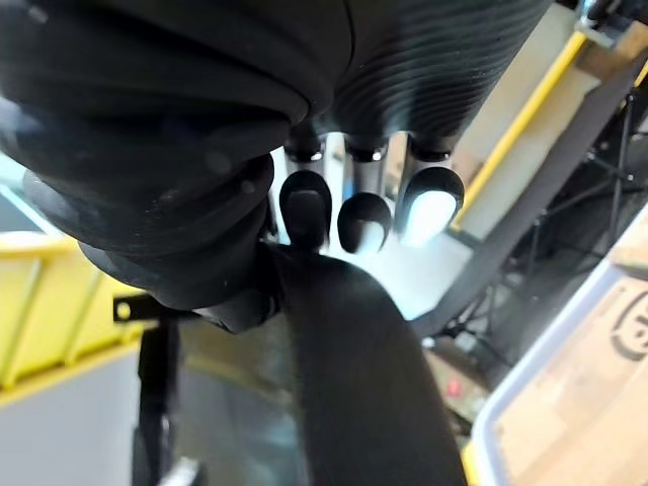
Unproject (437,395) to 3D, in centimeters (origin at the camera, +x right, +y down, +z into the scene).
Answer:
(3.2, 3.7, 8.1)

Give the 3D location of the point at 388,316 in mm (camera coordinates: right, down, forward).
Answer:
(22, 18, 92)

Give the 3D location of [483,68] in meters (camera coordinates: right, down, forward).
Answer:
(0.042, -0.047, 0.077)

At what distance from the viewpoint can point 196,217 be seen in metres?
0.062

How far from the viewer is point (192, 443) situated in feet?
0.583

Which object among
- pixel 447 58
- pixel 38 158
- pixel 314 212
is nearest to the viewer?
pixel 38 158

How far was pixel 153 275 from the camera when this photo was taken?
0.241 feet

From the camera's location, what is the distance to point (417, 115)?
0.088 meters

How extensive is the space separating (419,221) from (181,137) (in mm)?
93

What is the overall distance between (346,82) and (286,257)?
0.052 m

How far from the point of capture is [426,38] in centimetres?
6.1

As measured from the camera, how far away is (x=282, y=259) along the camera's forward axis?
0.097m

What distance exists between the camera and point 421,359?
0.086m

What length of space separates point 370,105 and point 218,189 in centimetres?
4.7

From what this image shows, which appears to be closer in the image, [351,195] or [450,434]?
[450,434]

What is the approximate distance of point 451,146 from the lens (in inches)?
4.07

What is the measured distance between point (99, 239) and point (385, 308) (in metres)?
0.074

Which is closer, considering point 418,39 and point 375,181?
point 418,39

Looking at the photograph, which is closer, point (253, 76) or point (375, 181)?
point (253, 76)

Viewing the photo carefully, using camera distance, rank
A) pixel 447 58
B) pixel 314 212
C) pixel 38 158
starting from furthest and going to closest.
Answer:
pixel 314 212, pixel 447 58, pixel 38 158

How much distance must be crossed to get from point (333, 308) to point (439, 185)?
57 millimetres

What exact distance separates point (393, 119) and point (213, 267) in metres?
0.065

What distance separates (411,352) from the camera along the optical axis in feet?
0.283
